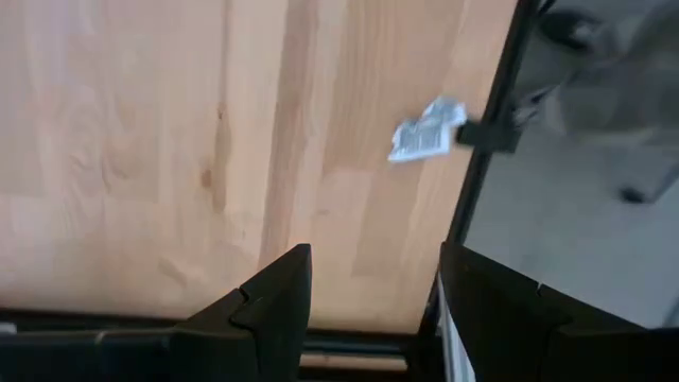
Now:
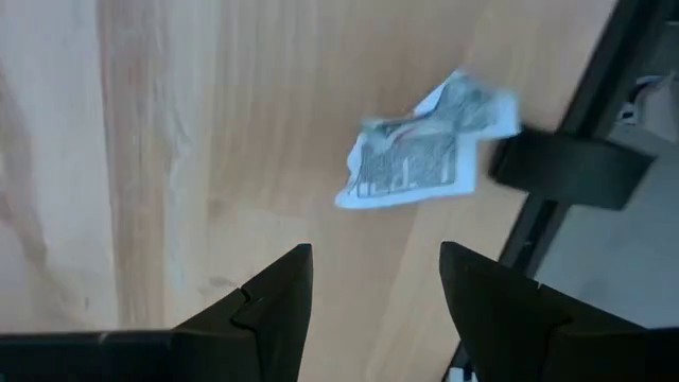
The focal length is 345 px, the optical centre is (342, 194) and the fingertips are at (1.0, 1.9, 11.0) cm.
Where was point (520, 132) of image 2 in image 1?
[466, 121]
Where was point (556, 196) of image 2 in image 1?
[485, 149]
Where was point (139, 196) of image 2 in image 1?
[284, 165]
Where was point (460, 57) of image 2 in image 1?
[440, 89]
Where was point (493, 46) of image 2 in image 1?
[453, 85]
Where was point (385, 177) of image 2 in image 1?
[411, 144]
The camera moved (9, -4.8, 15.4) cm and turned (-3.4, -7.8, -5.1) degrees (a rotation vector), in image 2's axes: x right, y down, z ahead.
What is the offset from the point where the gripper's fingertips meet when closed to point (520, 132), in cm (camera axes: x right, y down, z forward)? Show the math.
In image 1: (466, 121)
Lens distortion: small
With the camera's turn undone = (466, 121) rotated by (3.4, 7.8, 5.1) degrees = (532, 108)
Parallax in y = 108 - 132 = -24 px
Pixels from centre = 108 - 194 = -86 px
Depth = (focal length * move down - pixels from centre * move ahead) / parallax = (345 * (-4.8) - (-86) * 15.4) / (-24) = (-1656 - (-1324.4)) / (-24) = -331.6 / (-24) = 13.8 cm
Right of the camera = (x - centre x) * depth / focal length = (520 - 342) * 13.8 / 345 = 7.1 cm
Down from the camera = (y - centre y) * depth / focal length = (132 - 194) * 13.8 / 345 = -2.5 cm
Offset = (right, down, depth) - fingertips = (7.1, -2.5, 13.8) - (1.0, 1.9, 11.0) = (6.1, -4.4, 2.8) cm
If I closed now, would that point be between the fingertips? no
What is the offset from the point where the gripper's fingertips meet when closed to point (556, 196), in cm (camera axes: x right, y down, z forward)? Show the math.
In image 1: (485, 149)
Lens distortion: small
With the camera's turn undone = (485, 149) rotated by (3.4, 7.8, 5.1) degrees = (550, 140)
Parallax in y = 140 - 196 = -56 px
Pixels from centre = 140 - 194 = -54 px
Depth = (focal length * move down - pixels from centre * move ahead) / parallax = (345 * (-4.8) - (-54) * 15.4) / (-56) = (-1656 - (-831.6)) / (-56) = -824.4 / (-56) = 14.7 cm
Right of the camera = (x - centre x) * depth / focal length = (556 - 342) * 14.7 / 345 = 9.1 cm
Down from the camera = (y - centre y) * depth / focal length = (196 - 194) * 14.7 / 345 = 0.1 cm
Offset = (right, down, depth) - fingertips = (9.1, 0.1, 14.7) - (1.0, 1.9, 11.0) = (8.1, -1.8, 3.7) cm
If I closed now, would that point be between the fingertips? no
